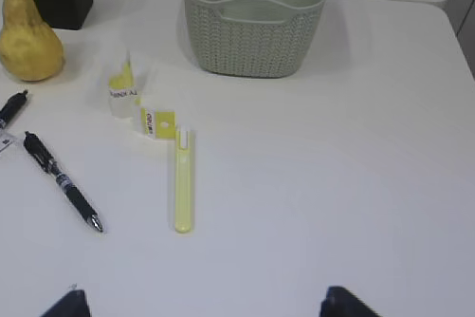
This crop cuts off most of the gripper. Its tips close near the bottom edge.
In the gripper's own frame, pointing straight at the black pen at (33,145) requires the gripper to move down.
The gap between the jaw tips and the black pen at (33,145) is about 37.6 centimeters.
